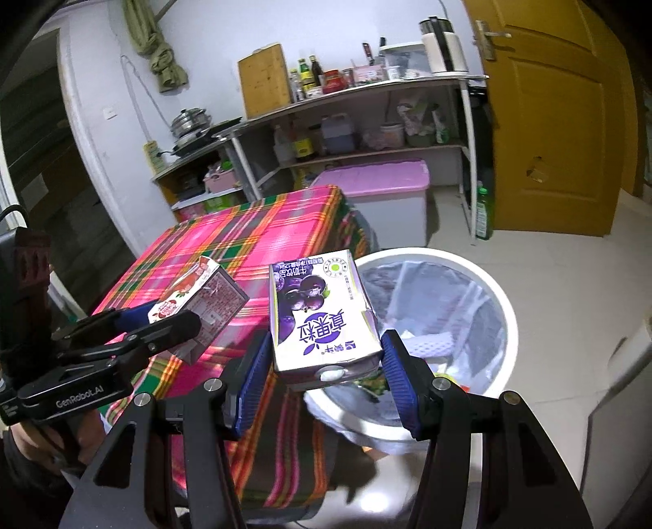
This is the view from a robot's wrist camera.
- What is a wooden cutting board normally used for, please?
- Chopping and slicing food
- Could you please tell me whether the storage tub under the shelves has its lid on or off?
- The storage tub has its lid on.
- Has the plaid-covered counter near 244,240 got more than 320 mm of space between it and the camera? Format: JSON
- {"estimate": true}
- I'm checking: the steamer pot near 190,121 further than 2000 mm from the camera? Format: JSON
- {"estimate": false}
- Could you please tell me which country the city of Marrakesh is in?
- Morocco
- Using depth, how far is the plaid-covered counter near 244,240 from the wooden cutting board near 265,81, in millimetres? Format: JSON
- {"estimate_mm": 1238}
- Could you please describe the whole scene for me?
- A gripper holds a white and purple carton with pictures of dark fruit over a white bin lined with a plastic bag. Beside it is a table with a colourful plaid cloth, where another gripper holds a second carton. Behind them are shelves crowded with kitchen items and a yellowish-brown door.
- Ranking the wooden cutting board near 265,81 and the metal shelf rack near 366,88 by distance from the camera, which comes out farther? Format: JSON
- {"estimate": "wooden cutting board"}
